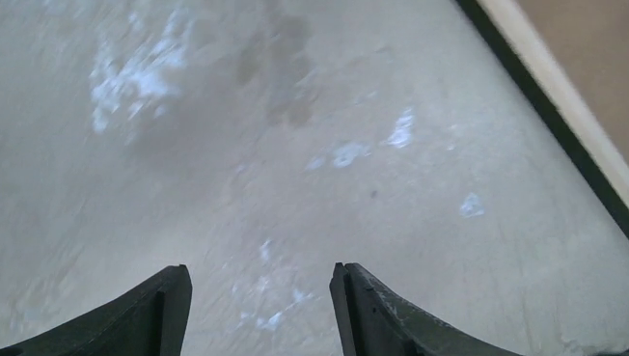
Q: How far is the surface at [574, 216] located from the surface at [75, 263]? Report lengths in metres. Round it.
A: approx. 0.31 metres
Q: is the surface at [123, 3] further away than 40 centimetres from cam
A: no
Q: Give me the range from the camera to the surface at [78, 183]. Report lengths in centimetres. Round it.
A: approx. 22 centimetres
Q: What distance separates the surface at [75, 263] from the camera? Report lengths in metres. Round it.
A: approx. 0.22 metres
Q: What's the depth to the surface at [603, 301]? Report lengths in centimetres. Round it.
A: approx. 31 centimetres
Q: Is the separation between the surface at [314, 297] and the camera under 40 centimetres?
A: yes
